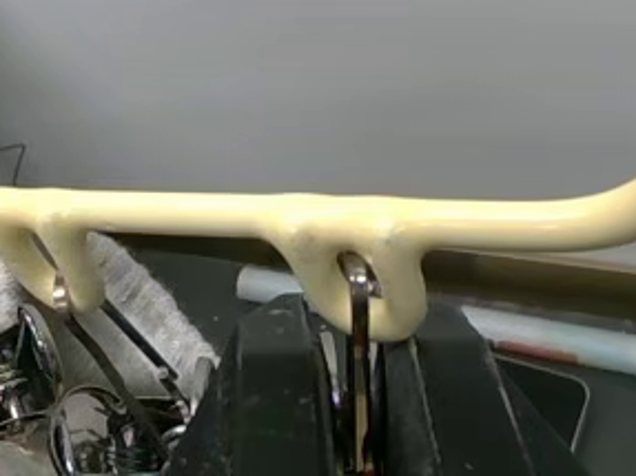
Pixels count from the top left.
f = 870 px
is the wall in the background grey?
yes, it's grey
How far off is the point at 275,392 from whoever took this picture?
7.4cm
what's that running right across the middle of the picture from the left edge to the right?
it's a smooth cream-coloured bar with loops on its underside, like part of a hanger.
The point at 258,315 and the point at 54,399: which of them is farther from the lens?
The point at 54,399
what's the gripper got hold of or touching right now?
it's at a metal hook or clip that hangs from a cream-coloured bar.
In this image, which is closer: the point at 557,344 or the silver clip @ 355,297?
The silver clip @ 355,297
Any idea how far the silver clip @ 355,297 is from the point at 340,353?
0.7cm
